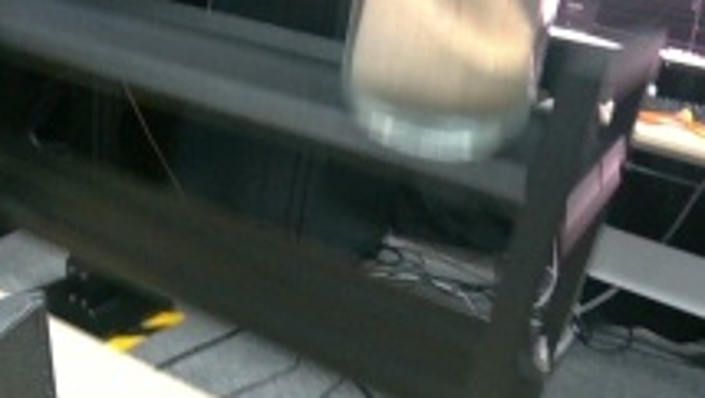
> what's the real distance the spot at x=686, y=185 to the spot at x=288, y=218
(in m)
About 1.059 m, straight-line.
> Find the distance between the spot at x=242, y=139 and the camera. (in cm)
The depth is 176.2 cm.
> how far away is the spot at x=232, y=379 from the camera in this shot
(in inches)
I'd estimate 63.0 in.
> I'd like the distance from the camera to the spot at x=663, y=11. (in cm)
187.4 cm.
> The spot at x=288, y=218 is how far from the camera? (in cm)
It's 199.5 cm away.
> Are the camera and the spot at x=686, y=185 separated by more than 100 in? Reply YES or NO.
NO.
